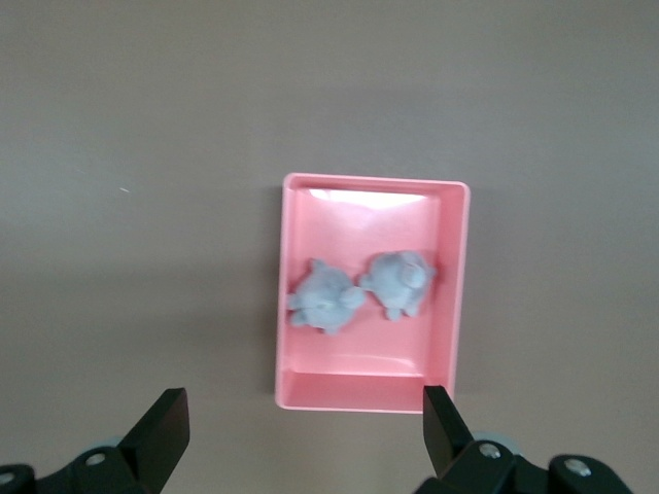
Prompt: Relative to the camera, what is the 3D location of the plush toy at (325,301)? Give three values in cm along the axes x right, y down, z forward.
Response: (-0.9, 7.3, 55.9)

